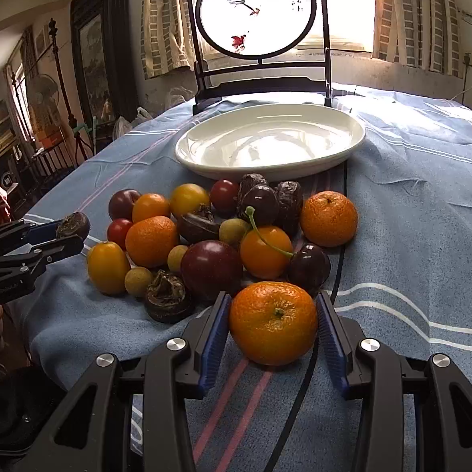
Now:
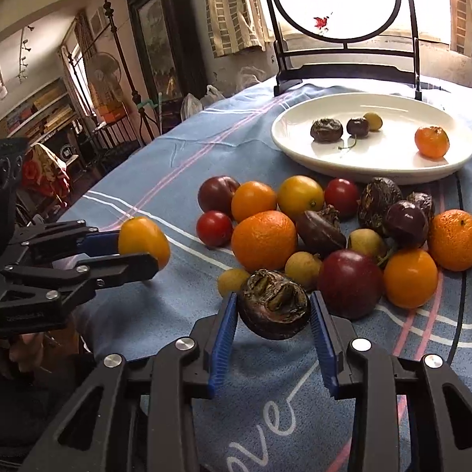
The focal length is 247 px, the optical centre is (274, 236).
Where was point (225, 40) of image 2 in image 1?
[156, 61]
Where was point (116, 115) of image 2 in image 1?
[53, 140]
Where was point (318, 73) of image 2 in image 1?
[234, 90]
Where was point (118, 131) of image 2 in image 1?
[55, 157]
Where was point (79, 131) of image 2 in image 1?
[18, 158]
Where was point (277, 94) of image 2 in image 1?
[195, 113]
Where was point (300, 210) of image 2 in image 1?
[186, 209]
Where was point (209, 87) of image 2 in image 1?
[139, 110]
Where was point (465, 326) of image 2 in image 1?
[340, 293]
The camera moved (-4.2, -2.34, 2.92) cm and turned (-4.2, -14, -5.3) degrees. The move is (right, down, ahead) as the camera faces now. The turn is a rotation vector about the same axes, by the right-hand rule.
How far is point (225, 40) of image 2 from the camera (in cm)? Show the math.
In image 1: (156, 61)
Lens distortion: too large to triangulate
Depth by eye ≈ 98.8 cm
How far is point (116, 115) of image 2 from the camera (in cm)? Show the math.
In image 1: (53, 140)
Lens distortion: too large to triangulate
Depth by eye ≈ 212.4 cm
